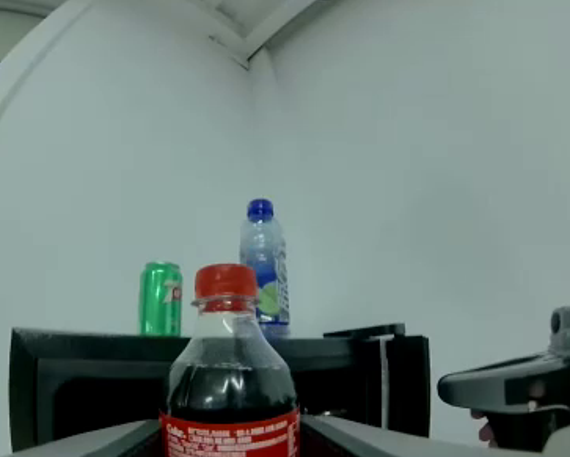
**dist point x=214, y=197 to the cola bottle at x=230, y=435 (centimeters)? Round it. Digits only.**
79

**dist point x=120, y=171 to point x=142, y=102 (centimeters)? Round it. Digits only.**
33

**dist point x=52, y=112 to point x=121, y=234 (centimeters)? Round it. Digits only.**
43

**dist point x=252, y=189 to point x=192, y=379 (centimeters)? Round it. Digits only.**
92

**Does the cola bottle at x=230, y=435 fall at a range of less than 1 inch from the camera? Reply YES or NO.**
NO.

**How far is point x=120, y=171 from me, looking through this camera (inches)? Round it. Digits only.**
22

